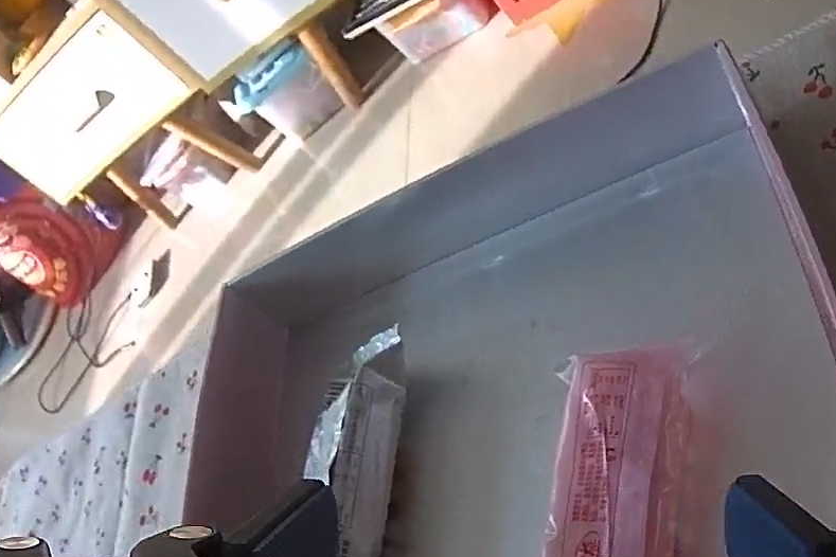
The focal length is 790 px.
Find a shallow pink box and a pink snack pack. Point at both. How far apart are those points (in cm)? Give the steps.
Shallow pink box: at (824, 305), depth ≈ 21.3 cm
Pink snack pack: at (621, 483), depth ≈ 21.9 cm
Offset in the image plane ≈ 7.6 cm
Depth offset = 21.9 - 21.3 = 0.6 cm
Total distance = √(offset in the image plane² + depth offset²) = √(7.6² + 0.6²) = 7.6 cm
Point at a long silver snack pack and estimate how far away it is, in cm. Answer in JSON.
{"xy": [361, 451], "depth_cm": 27.9}
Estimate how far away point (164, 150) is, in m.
1.206
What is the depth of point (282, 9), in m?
0.986
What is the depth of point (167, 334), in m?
1.146
